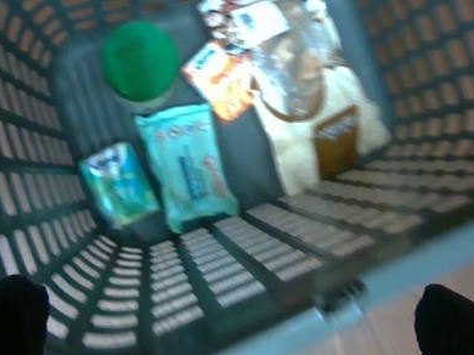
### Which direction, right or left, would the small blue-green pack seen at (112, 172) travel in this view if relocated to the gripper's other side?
right

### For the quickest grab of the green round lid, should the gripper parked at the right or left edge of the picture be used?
left

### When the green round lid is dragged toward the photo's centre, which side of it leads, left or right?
right

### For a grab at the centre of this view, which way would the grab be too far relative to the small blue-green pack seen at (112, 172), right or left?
right

